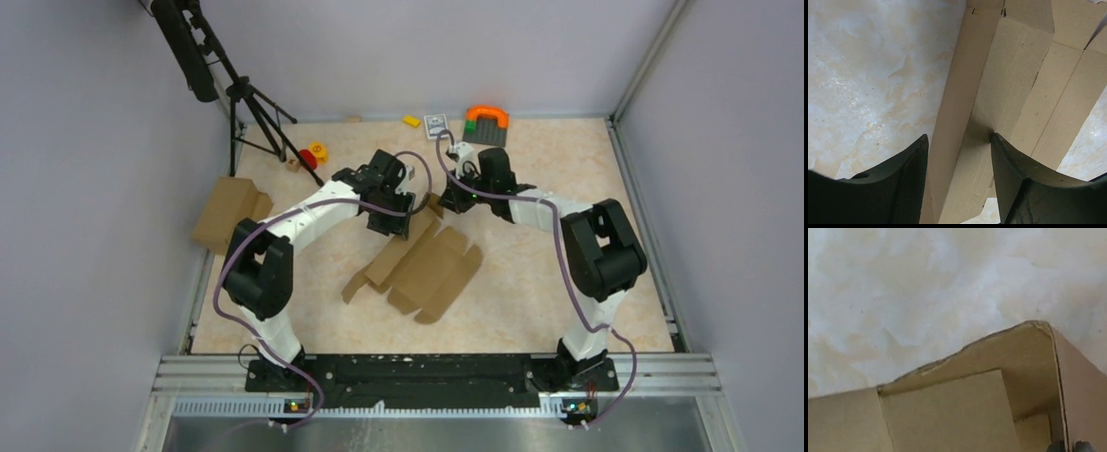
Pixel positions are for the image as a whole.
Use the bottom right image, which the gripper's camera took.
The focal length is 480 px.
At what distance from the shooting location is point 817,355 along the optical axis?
0.305m

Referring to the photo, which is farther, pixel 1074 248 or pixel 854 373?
pixel 854 373

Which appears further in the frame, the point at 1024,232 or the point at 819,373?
the point at 819,373

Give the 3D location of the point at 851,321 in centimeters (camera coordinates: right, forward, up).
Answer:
(-5.7, 29.7, 1.0)

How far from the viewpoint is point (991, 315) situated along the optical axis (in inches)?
9.77

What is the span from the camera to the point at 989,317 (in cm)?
24.9

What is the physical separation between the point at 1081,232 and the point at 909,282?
0.099 metres

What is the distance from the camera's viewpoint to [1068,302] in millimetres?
227

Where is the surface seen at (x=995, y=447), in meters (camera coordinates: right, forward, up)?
(0.012, 0.153, -0.034)

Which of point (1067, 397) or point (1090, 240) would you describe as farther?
point (1090, 240)

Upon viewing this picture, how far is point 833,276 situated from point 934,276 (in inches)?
2.72

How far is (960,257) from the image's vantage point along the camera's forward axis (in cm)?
26.6

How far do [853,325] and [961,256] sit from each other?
0.075m

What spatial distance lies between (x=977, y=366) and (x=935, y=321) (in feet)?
0.347

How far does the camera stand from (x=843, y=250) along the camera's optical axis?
12.24 inches

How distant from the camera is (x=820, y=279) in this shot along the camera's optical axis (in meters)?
0.316

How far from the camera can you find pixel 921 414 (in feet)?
0.521

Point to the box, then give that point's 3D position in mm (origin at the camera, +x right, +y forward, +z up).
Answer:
(946, 437), at (-3, 156, -31)
